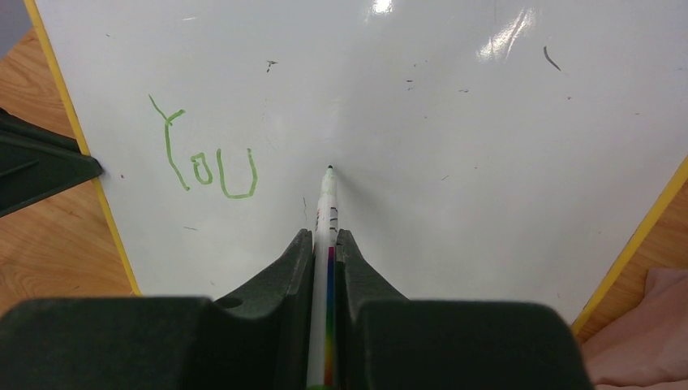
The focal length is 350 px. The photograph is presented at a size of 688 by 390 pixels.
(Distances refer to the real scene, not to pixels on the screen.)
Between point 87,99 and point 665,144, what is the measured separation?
310mm

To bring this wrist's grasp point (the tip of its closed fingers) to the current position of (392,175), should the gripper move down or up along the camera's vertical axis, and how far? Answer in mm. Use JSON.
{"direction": "up", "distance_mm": 29}

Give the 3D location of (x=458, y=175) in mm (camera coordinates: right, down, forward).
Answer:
(64, -10, 188)

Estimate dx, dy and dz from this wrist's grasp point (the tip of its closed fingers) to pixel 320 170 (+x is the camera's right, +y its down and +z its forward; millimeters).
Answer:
(-6, -33, 54)

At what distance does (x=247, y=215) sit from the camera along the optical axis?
0.763 ft

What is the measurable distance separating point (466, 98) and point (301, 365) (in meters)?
0.137

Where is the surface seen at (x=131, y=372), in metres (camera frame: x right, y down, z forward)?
(-0.018, 0.016, 0.030)

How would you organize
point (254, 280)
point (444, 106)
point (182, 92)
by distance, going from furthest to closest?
point (182, 92), point (444, 106), point (254, 280)

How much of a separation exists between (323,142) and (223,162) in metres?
0.066

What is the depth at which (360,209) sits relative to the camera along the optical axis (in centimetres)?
21.3

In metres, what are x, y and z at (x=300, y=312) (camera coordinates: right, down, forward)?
(-0.010, 0.031, 0.091)

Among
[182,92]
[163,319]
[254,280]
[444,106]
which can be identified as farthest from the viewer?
[182,92]

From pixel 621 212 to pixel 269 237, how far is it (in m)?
0.206

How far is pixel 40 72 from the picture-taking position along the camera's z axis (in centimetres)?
48.5

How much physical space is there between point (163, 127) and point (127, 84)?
1.15 inches

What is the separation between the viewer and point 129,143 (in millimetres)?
220

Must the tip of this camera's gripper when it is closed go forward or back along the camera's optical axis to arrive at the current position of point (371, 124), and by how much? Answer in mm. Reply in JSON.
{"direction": "forward", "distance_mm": 33}

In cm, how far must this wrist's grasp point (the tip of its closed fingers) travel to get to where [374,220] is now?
7.2

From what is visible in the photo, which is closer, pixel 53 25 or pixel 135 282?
pixel 53 25

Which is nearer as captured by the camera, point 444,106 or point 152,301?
point 152,301

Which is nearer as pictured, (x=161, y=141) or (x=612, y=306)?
(x=161, y=141)

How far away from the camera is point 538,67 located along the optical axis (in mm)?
154

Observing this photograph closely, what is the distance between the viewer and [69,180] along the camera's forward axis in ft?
0.771

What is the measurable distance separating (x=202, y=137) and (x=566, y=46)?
19.1cm

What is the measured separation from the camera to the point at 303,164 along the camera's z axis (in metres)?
0.203

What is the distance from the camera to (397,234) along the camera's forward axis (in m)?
0.218

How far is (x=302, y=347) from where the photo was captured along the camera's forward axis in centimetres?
9.3
